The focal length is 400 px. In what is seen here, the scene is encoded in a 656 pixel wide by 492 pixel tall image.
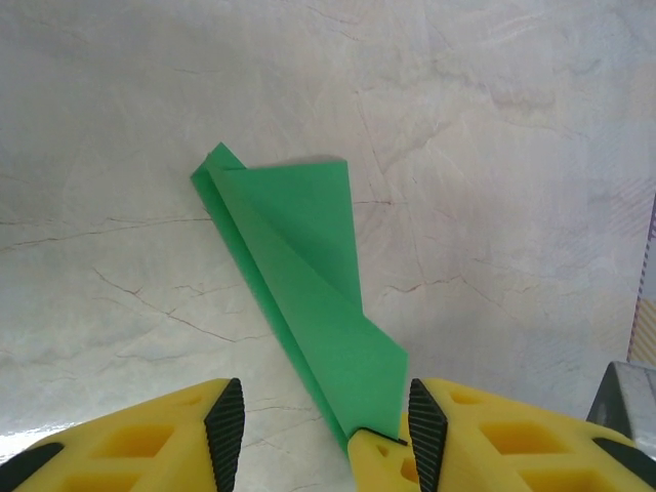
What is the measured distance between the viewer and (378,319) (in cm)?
21.7

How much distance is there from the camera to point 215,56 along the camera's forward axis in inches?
5.84

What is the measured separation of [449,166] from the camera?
241 mm

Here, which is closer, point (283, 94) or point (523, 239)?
point (283, 94)

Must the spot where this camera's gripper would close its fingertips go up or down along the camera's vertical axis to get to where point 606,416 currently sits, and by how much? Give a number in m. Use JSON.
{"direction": "down", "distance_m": 0.027}

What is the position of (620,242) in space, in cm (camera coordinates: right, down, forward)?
(33.5, -0.6, 44.7)

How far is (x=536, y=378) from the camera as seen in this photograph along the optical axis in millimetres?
349

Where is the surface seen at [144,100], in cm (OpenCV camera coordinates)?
(-6.0, -4.9, 13.5)

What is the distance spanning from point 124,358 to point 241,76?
0.11 m

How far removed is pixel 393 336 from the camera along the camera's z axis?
0.741ft

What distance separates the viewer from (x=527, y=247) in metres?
0.31

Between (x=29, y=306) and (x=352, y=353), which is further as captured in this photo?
(x=352, y=353)

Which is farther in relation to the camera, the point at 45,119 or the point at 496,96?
the point at 496,96

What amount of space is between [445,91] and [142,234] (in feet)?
0.60

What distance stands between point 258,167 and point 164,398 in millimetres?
106

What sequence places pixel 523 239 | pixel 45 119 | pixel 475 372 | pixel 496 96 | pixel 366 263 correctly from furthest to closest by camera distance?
1. pixel 523 239
2. pixel 475 372
3. pixel 496 96
4. pixel 366 263
5. pixel 45 119

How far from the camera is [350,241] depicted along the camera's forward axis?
19.8cm

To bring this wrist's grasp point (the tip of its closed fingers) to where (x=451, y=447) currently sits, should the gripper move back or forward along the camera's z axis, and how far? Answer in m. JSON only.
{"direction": "back", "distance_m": 0.027}

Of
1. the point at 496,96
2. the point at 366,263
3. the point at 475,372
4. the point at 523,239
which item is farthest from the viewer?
the point at 523,239

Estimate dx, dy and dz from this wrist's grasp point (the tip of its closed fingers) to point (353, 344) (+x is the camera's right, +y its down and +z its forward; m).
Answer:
(0.012, 0.005, 0.073)

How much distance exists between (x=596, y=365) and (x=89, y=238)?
0.51m

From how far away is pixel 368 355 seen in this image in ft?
0.54

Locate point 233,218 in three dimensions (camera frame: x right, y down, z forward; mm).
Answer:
(-35, -11, 157)

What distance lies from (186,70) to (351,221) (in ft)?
0.32

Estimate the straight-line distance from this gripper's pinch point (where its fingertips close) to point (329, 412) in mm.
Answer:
113

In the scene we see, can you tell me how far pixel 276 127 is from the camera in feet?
0.55

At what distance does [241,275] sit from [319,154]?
0.06 m
